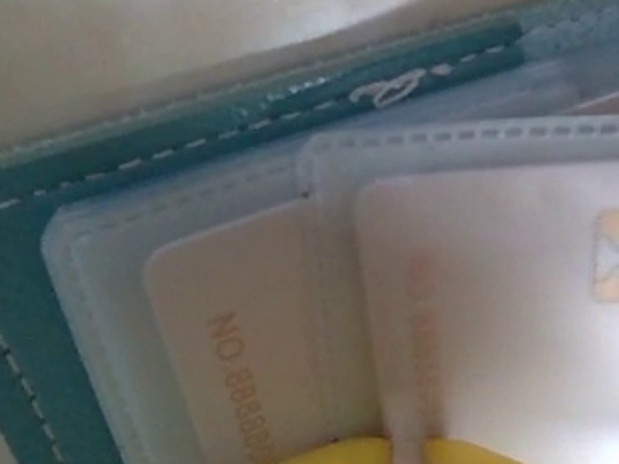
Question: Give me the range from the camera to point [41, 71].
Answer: Roughly 0.066 meters.

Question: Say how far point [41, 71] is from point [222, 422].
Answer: Roughly 0.039 meters.

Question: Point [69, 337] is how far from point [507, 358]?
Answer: Roughly 0.044 meters.

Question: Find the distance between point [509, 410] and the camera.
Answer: Roughly 0.089 meters.

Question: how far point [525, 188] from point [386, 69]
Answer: Roughly 0.017 meters.

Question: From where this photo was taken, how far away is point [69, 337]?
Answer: Roughly 0.076 meters.

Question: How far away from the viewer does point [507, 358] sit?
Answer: Roughly 0.084 meters.

